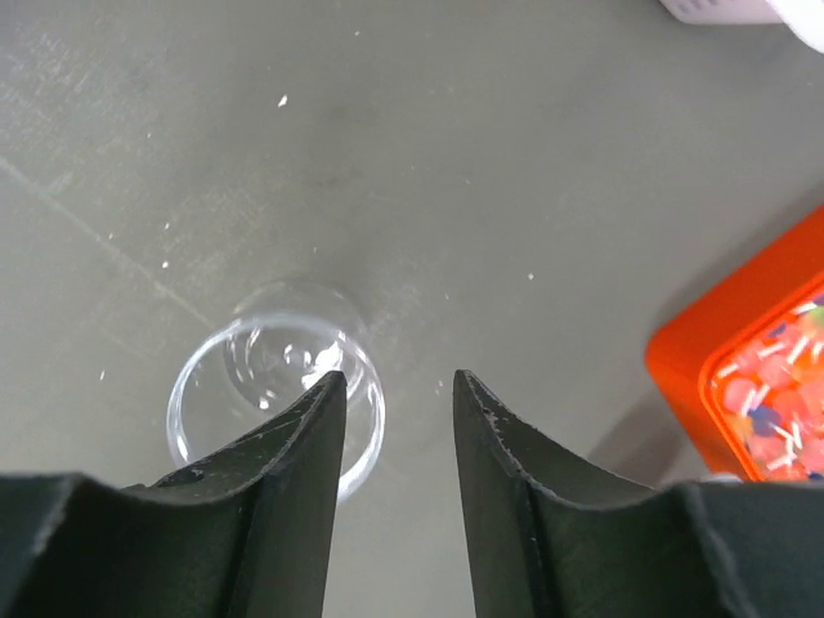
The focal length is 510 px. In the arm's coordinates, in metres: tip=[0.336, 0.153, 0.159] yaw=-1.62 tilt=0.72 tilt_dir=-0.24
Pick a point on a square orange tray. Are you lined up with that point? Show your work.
Square orange tray: at (683, 354)
Where the gripper would land if it went straight down: (360, 305)
Error right in the picture ≈ 0.184 m
Error up in the picture ≈ -0.026 m
Picture right, in the arm's axes = (cos(yaw), sin(yaw)) = (cos(-1.62), sin(-1.62)) = (-0.049, -0.999)
Picture up, in the arm's axes = (-sin(yaw), cos(yaw)) = (0.999, -0.049)
Move = error right × picture right + error up × picture up = 0.184 × (-0.049, -0.999) + (-0.026) × (0.999, -0.049) = (-0.035, -0.183) m
Target = tip + move = (0.336, 0.153) + (-0.035, -0.183) = (0.301, -0.030) m
Distance to move = √((-0.035)² + (-0.183)²) = 0.186 m
Lined up (within 0.02 m)? 0.186 ≥ 0.02, so no
